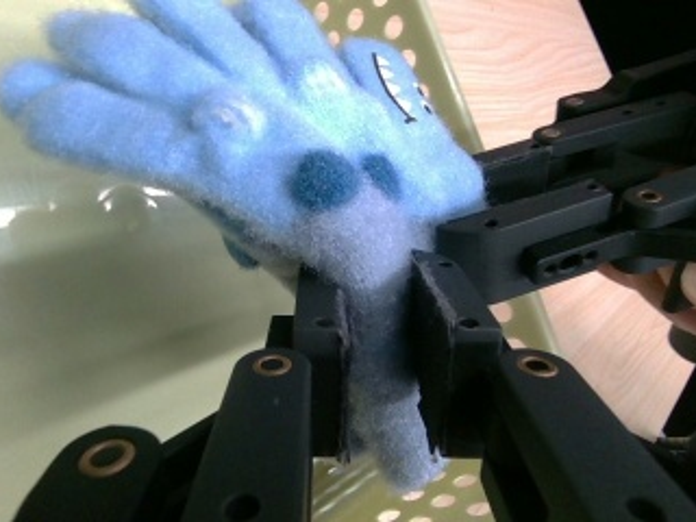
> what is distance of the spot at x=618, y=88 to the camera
~14.9 centimeters
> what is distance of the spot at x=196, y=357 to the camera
~17.6 centimeters
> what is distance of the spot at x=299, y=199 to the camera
~8.6 centimeters
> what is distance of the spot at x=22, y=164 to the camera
~15.6 centimeters
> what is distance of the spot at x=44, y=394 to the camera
~14.3 centimeters
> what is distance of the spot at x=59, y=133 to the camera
~8.2 centimeters
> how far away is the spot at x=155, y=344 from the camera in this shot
~16.8 centimeters
